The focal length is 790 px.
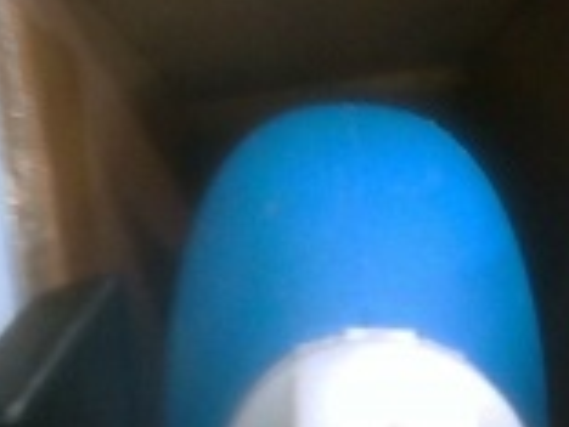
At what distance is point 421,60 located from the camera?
22.6cm

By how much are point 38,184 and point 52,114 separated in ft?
0.044

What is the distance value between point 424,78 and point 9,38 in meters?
0.155

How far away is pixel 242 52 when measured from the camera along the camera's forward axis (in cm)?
19.4

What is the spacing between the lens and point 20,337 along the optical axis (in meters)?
0.080

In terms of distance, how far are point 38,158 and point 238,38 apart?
0.266ft

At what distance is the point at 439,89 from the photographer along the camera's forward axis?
0.804ft

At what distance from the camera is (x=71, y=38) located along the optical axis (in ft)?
0.432

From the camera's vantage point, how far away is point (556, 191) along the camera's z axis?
0.541ft

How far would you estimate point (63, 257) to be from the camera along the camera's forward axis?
0.336ft

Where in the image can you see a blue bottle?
(344, 264)

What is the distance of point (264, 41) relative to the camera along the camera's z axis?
18.7cm

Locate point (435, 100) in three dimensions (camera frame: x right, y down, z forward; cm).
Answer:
(4.6, -3.4, 24.7)

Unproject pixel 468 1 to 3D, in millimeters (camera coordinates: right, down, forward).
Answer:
(39, -44, 172)
